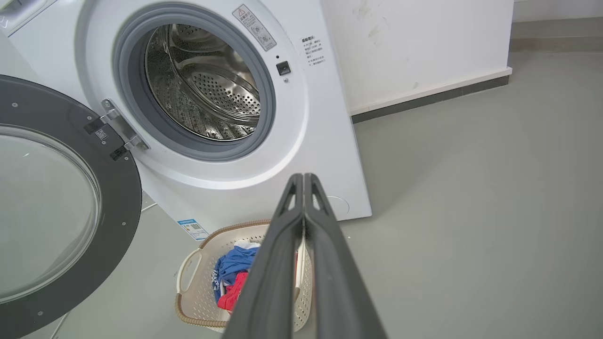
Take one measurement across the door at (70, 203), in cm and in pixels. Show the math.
Actual size ≈ 42.4 cm
Edges: (70, 98), (70, 309)
Size in pixels = 309 - 98 = 211 px
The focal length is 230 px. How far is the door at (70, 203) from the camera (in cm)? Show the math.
Depth = focal length · actual size / size in pixels = 230 · 42.4 / 211 = 46.2 cm
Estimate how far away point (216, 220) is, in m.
0.724
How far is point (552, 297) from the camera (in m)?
0.410
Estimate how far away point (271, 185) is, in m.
0.606
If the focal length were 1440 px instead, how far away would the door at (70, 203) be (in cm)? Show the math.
Depth = focal length · actual size / size in pixels = 1440 · 42.4 / 211 = 289.4 cm
